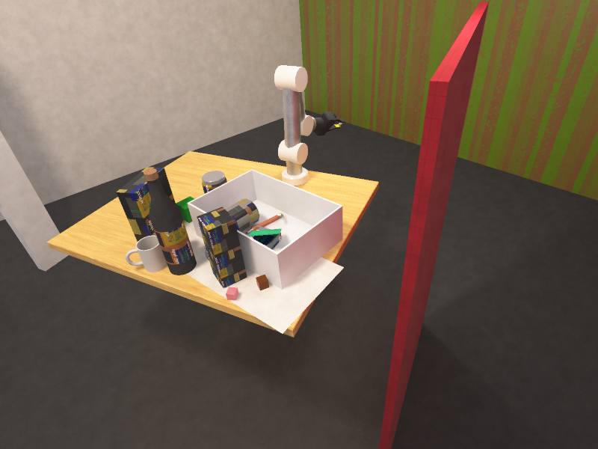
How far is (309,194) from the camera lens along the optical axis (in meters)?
1.069

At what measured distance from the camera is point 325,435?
130.5 cm

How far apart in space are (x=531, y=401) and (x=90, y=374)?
5.883ft

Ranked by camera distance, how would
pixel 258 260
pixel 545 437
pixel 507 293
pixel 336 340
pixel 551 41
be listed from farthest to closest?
pixel 551 41, pixel 507 293, pixel 336 340, pixel 545 437, pixel 258 260

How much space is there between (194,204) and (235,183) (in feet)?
0.518

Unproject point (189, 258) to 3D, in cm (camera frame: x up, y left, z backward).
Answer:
(-9.3, 30.0, -98.8)

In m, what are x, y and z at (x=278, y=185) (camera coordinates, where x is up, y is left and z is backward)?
(0.126, 0.066, -1.154)

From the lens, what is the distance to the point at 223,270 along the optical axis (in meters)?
0.915

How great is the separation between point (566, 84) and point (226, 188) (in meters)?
2.263

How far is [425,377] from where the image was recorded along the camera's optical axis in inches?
57.28

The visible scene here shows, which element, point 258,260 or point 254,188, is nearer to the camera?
point 258,260

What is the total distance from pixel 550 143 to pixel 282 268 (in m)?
2.381

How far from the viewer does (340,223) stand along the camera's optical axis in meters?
1.030

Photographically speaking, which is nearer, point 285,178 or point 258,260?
point 258,260

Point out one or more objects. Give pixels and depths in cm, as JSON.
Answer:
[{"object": "cube", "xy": [262, 282], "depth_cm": 91.7}, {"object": "block", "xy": [232, 293], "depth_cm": 89.5}, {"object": "mug", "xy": [149, 257], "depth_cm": 98.1}, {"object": "marker", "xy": [265, 222], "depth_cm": 114.2}]

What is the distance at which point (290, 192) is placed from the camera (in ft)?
3.708

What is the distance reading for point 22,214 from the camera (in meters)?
1.969

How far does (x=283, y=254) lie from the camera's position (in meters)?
0.875
